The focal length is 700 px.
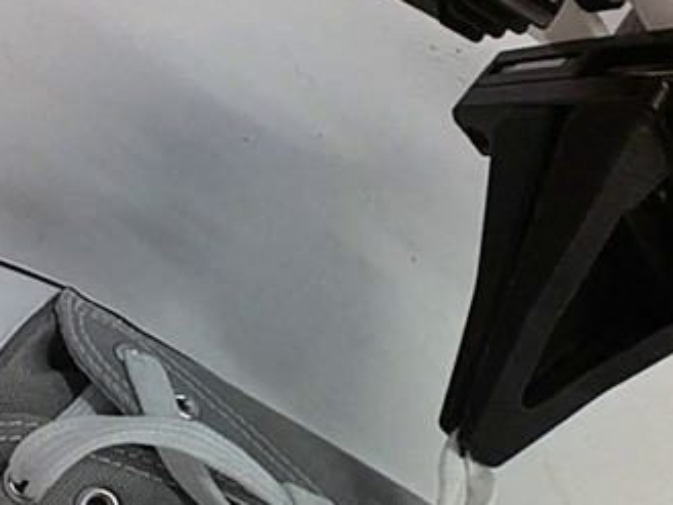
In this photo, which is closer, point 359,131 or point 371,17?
point 359,131

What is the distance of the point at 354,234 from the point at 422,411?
0.08 metres

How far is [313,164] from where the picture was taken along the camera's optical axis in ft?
1.03

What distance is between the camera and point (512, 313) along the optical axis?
14.4 cm

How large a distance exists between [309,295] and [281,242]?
0.087ft

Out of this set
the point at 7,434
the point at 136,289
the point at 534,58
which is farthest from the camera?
the point at 136,289

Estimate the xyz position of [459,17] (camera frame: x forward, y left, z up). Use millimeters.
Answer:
(136, -25, 48)

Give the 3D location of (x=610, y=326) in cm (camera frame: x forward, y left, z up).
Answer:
(16.3, -6.8, -1.7)

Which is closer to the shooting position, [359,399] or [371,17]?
[359,399]

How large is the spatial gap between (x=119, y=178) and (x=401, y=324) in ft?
0.40

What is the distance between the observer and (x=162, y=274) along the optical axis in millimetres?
235

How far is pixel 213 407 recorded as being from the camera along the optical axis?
16.1 cm

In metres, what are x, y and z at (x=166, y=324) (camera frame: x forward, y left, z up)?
(0.222, 0.055, -0.023)

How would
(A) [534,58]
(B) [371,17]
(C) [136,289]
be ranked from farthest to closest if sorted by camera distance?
(B) [371,17] > (C) [136,289] > (A) [534,58]

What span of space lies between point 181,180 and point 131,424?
0.16 meters

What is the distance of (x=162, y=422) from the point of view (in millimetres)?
130

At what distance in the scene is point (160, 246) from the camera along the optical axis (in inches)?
9.57

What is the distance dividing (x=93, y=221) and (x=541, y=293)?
0.532 feet

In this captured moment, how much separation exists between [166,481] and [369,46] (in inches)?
13.24

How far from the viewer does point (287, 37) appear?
1.263 ft

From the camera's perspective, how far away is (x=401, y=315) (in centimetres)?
27.2

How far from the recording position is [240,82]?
0.33m

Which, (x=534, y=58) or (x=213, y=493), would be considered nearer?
(x=213, y=493)
